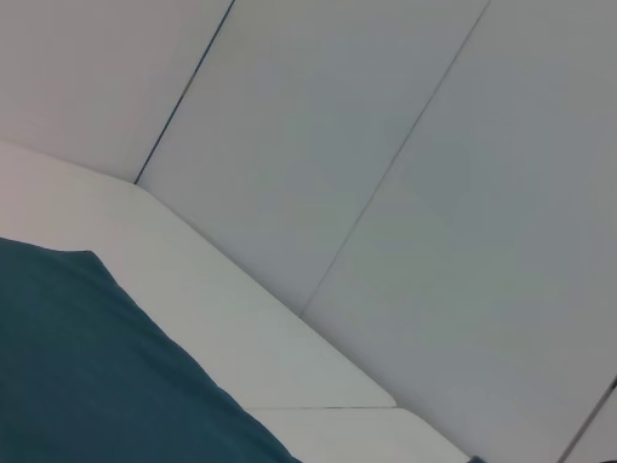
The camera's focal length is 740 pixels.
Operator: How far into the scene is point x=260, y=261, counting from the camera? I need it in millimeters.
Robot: 1079 millimeters.
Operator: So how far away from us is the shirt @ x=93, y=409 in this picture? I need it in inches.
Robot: 19.8 inches.
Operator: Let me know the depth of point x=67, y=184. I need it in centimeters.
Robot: 98.7 centimeters.
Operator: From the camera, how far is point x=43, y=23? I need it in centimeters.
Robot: 97.7 centimeters.
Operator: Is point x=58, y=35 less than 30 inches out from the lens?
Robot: No.
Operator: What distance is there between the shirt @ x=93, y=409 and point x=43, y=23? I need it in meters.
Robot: 0.643 meters.
